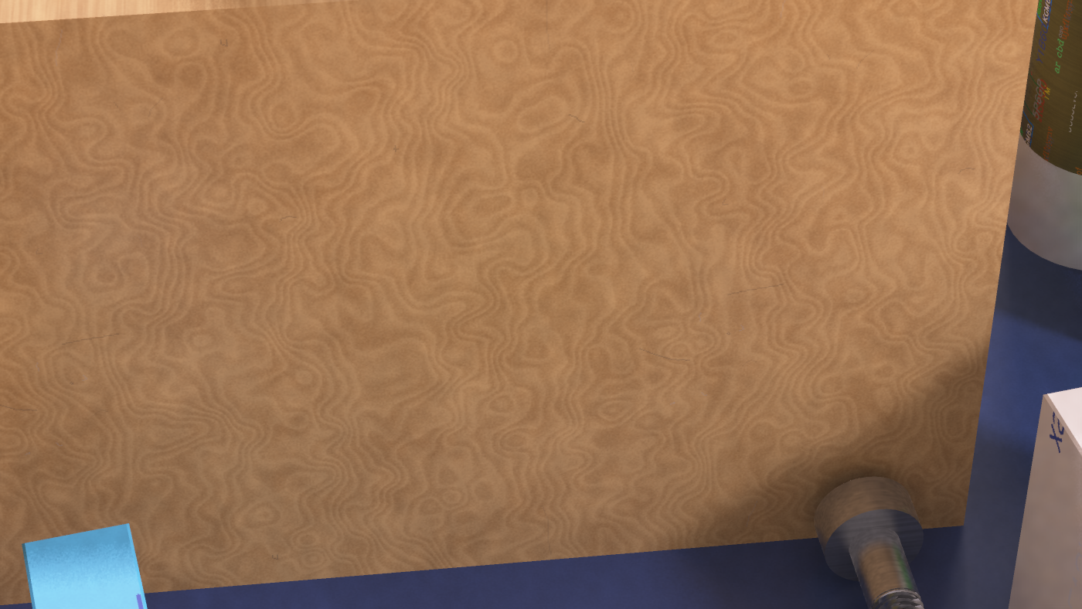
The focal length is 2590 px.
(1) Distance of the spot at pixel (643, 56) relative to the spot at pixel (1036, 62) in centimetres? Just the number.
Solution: 23.8
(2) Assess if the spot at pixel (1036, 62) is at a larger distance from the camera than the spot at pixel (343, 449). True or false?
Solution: True
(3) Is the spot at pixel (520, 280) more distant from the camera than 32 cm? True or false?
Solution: True
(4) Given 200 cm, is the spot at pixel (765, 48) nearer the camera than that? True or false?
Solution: True
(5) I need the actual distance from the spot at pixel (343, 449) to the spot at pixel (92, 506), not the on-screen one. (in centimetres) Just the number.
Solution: 7.6
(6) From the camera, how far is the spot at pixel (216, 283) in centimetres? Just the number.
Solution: 71.1
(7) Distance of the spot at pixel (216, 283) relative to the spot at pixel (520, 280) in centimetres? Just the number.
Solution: 8.4
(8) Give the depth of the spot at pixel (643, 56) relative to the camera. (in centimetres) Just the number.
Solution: 67.9
